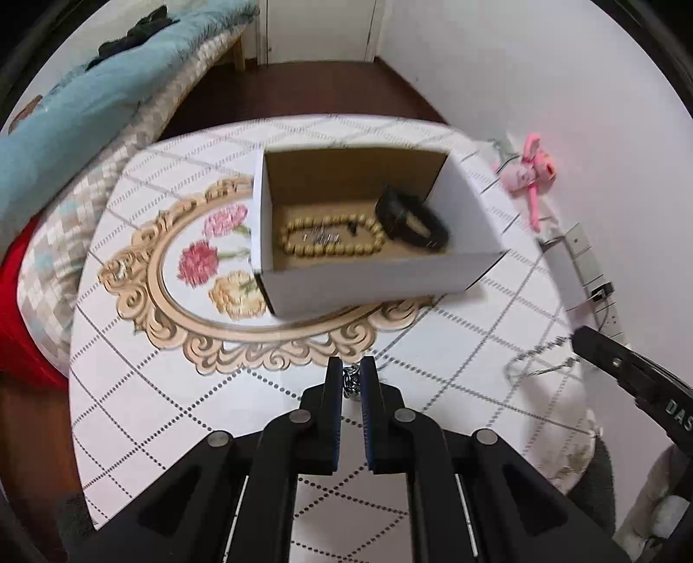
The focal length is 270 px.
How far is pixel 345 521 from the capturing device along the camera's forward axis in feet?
0.470

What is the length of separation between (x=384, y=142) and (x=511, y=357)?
303mm

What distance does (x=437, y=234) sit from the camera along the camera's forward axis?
245mm

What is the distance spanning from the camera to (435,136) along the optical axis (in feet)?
1.127

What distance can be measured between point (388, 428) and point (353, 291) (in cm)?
12.2

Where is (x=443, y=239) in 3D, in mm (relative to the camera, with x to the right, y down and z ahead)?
(90, -52, 241)

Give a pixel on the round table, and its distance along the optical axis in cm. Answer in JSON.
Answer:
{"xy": [173, 411], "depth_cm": 15.9}

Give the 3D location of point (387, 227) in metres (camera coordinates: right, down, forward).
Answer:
(0.035, -0.061, 0.237)

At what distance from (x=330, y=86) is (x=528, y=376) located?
170.6 centimetres

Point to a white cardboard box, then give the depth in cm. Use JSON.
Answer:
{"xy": [380, 286], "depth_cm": 18.9}

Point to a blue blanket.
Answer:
[87,108]

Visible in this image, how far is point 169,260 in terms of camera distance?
0.689ft

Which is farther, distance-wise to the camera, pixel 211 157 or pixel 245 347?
pixel 211 157

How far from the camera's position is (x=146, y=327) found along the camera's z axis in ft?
0.596

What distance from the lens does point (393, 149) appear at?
20.7 cm

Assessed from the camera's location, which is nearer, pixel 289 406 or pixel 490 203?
pixel 289 406

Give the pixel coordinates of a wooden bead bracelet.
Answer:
[331,238]

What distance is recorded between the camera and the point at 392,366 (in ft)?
0.650

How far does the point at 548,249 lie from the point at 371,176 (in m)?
0.778

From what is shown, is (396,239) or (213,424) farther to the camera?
(396,239)

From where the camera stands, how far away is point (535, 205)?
0.628 meters

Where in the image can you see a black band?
(409,218)

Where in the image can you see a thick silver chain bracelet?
(351, 383)
